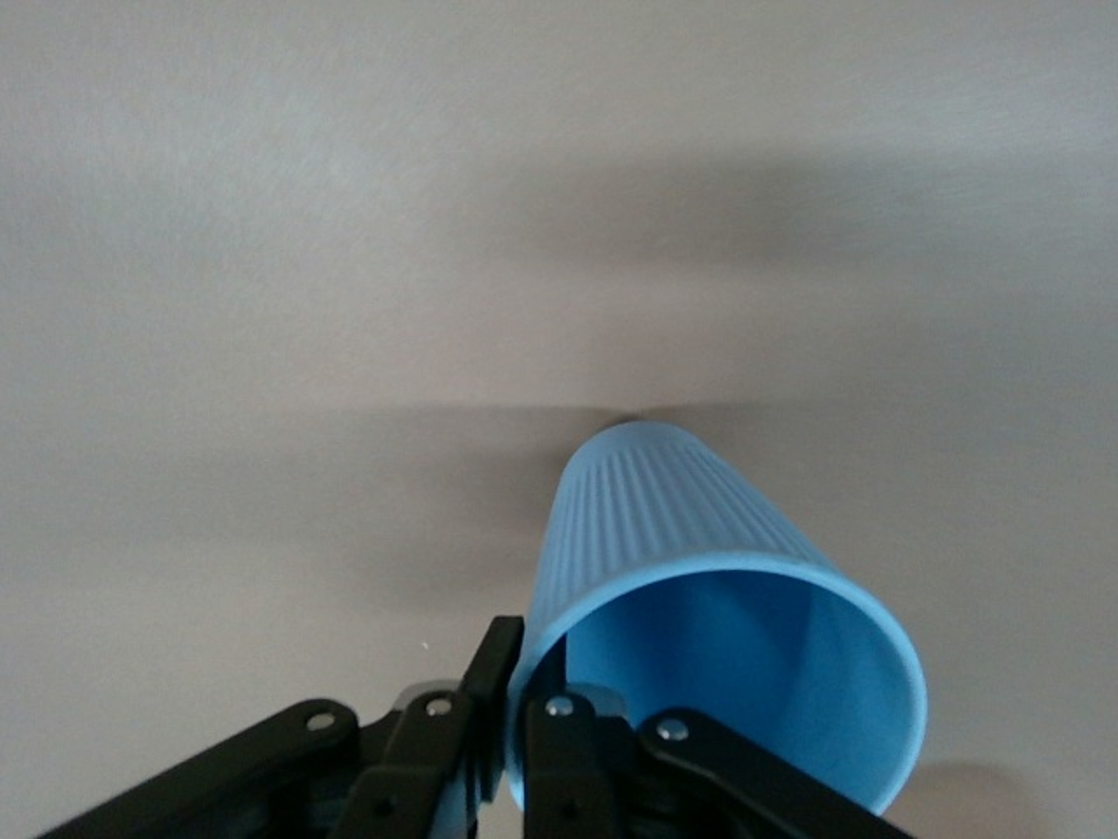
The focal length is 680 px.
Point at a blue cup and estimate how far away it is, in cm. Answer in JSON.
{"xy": [689, 598], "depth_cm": 23.4}
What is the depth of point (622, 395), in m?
0.235
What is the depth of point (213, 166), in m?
0.208
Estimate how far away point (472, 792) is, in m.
0.106
